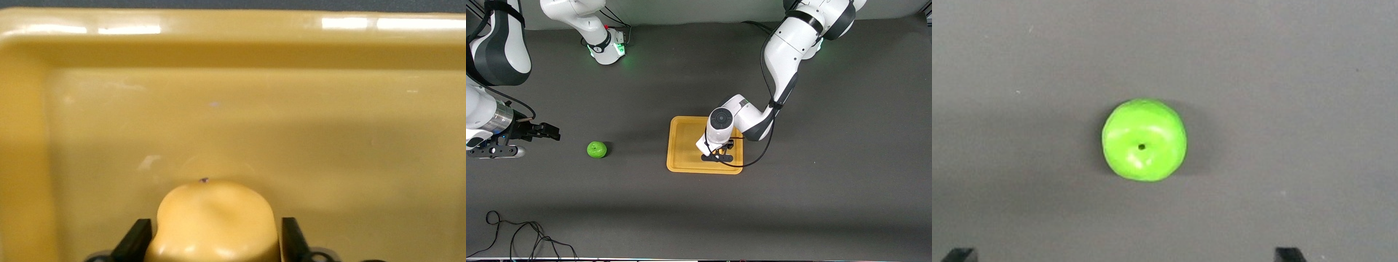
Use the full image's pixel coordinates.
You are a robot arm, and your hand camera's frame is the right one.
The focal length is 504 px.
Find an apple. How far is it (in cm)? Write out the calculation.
Pixel: (1142, 139)
Endpoints: (1101, 140), (1187, 140)
Apparent size = 1187 - 1101 = 86 px
Real size ≈ 7.8 cm
Distance = focal length * real size / apparent size = 504 * 7.8 / 86 = 45.7 cm
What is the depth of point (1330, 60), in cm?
50.1
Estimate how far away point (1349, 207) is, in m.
0.530
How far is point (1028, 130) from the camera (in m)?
0.516
